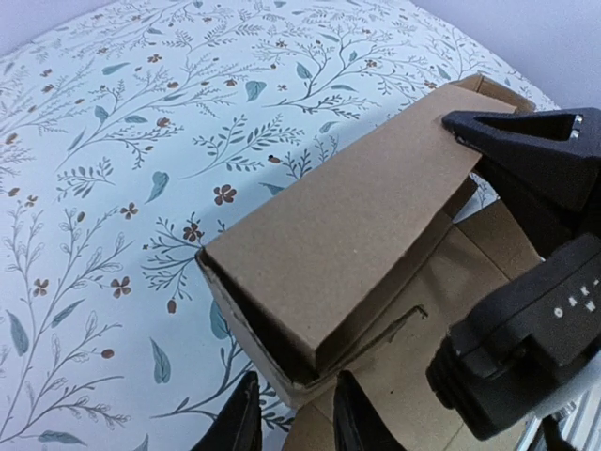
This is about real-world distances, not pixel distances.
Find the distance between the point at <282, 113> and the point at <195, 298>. 17.1 centimetres
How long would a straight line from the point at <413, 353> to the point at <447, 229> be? 10.0 centimetres
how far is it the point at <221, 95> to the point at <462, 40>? 43.7 centimetres
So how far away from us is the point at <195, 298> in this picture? 17.9 centimetres
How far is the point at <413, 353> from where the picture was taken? 17.4 centimetres
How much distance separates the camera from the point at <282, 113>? 26.8 centimetres
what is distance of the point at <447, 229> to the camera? 22.5 centimetres
